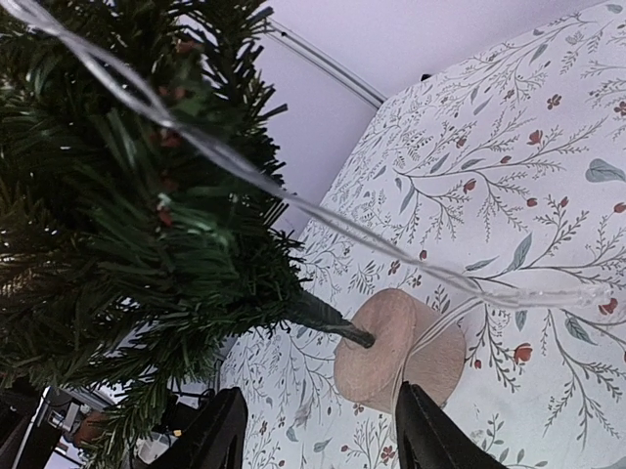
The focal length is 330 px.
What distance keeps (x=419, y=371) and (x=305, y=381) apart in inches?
7.99

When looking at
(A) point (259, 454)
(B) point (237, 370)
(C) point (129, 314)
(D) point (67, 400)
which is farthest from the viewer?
(D) point (67, 400)

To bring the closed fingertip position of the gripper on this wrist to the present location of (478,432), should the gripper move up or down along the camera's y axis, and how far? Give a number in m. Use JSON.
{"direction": "down", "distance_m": 0.055}

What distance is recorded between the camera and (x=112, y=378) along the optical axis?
5.50 inches

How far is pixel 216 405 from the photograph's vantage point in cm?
8.0

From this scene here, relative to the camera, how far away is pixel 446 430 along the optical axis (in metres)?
0.06

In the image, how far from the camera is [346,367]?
0.20 metres

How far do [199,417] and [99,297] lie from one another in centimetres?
5.3

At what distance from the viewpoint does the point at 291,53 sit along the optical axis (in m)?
0.70

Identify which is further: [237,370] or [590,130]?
[237,370]

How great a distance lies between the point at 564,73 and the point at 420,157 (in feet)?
0.67

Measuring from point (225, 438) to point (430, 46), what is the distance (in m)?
0.58

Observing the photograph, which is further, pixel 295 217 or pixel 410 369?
pixel 295 217

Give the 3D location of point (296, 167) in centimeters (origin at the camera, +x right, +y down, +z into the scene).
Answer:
(-4.0, -14.7, 73.9)

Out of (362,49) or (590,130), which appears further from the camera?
(362,49)

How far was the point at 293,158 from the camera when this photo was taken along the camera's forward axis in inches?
28.94

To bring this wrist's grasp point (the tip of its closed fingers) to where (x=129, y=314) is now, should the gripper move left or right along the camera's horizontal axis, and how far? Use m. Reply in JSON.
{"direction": "left", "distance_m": 0.069}

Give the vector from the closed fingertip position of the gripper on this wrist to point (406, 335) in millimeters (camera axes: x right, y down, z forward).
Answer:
(49, 4, 80)

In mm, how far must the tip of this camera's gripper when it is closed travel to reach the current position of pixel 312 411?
233

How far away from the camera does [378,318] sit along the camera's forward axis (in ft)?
0.67

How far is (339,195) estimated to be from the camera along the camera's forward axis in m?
0.61

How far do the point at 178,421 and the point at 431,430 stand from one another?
1.945 ft

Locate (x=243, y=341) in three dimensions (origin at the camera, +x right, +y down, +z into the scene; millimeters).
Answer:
(-146, 222, 647)

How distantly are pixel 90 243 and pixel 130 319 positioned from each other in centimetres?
3.6

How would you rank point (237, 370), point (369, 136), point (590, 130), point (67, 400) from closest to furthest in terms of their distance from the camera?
point (590, 130), point (237, 370), point (369, 136), point (67, 400)

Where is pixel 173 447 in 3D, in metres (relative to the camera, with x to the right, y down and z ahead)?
(-0.032, 0.049, 0.060)

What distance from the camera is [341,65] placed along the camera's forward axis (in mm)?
706
